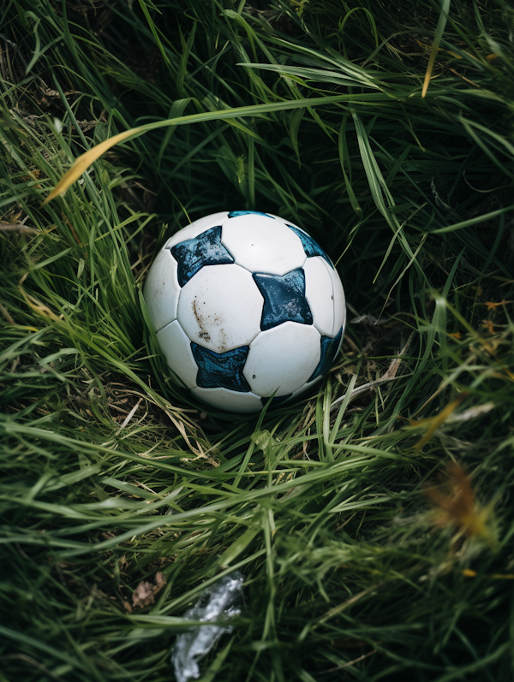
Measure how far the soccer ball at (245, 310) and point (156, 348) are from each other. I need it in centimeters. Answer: My estimate is 12.8 cm.
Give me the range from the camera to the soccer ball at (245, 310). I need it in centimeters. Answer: Maybe 61.7 cm.
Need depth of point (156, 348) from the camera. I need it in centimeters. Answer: Roughly 67.9 cm from the viewpoint.
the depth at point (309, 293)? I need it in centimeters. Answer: I'd say 64.0 cm.
